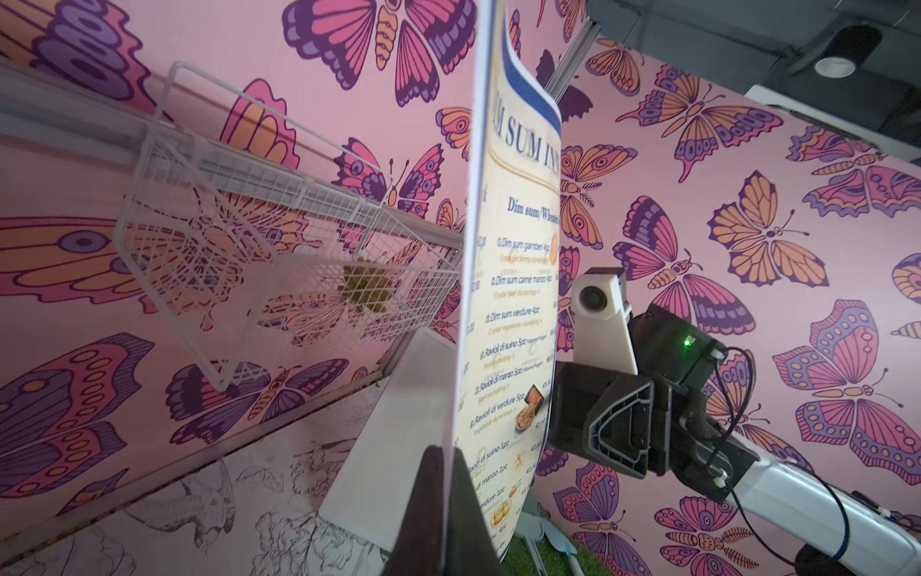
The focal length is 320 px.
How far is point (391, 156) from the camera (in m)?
0.48
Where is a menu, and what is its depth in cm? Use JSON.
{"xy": [506, 344], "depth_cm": 12.3}
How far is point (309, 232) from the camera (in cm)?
43.2
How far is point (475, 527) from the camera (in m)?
0.07
